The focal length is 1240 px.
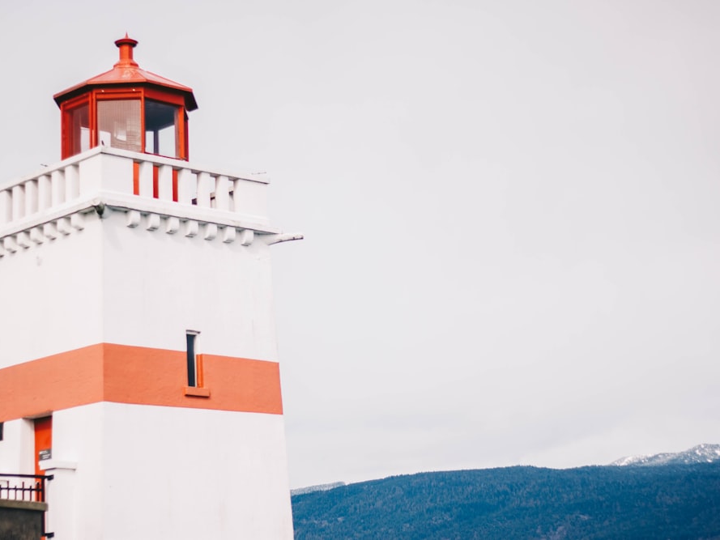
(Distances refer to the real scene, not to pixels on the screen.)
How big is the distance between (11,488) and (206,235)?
584 centimetres

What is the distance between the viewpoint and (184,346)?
74.0 ft

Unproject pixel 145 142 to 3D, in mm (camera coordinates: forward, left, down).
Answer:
(23101, 4010, -2374)

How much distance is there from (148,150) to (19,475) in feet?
21.8

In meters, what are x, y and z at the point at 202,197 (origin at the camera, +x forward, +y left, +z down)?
(23.35, 2.98, -1.37)

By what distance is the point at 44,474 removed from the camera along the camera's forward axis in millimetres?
21507

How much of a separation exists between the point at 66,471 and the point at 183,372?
2802mm

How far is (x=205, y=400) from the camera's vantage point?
2263 centimetres

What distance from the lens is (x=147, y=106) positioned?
23.2 metres

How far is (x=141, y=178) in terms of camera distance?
22.4 m

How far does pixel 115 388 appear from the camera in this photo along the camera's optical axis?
21.3 m

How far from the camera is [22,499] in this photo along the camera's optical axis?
824 inches

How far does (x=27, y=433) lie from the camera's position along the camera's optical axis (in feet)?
73.2

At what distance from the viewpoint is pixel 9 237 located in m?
23.1

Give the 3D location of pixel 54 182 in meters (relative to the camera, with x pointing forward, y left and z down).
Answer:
(22.57, 5.58, -1.60)

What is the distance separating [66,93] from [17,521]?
803 centimetres

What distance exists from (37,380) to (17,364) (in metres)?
0.74

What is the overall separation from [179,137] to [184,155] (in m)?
0.37
